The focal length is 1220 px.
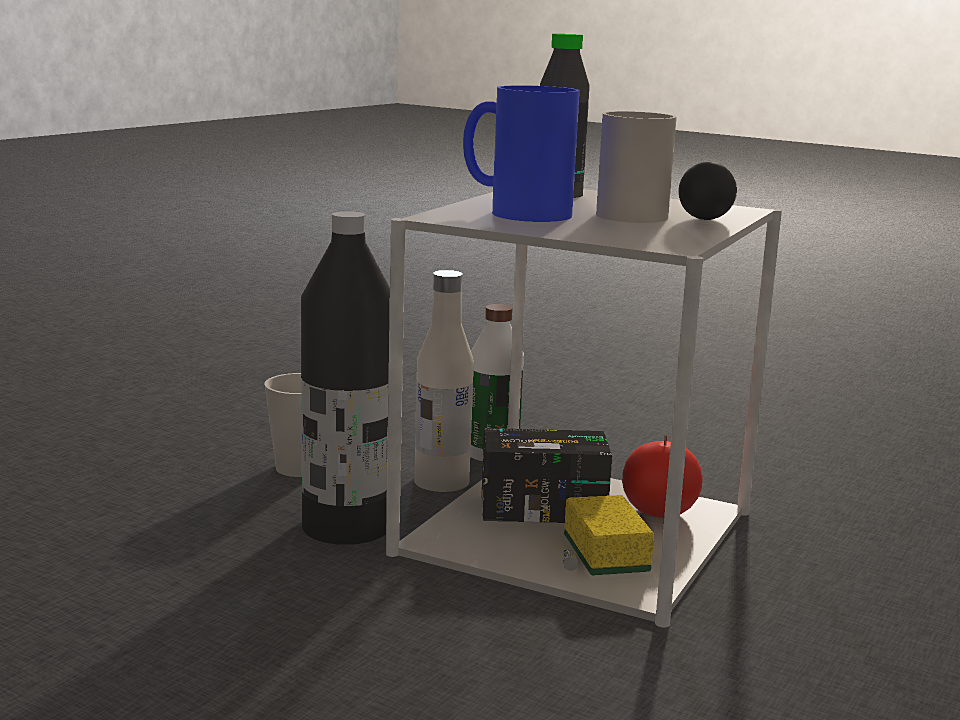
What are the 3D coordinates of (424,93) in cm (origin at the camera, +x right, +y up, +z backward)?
(-25.3, 121.4, -556.7)

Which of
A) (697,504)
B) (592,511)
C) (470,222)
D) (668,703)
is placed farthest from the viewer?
(697,504)

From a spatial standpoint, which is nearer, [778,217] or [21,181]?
[778,217]

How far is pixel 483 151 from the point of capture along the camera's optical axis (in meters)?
4.07

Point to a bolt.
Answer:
(569, 561)

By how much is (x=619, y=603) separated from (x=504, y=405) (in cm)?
36.1

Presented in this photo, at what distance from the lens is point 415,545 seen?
1.16m

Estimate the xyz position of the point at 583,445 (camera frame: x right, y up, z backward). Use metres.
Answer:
(0.103, -0.085, -1.219)

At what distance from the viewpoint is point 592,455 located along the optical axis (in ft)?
3.92

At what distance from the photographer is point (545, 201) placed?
3.513 feet

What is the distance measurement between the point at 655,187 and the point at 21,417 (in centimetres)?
83.7

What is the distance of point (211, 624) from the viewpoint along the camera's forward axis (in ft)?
3.33

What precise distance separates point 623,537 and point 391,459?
222mm

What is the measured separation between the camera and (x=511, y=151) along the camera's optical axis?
3.491 feet

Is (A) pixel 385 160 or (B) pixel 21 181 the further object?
(A) pixel 385 160

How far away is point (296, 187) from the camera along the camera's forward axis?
3.21 m

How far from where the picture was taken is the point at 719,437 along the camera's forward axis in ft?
4.90

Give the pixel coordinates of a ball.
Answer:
(707, 190)

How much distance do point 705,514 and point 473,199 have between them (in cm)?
39.9
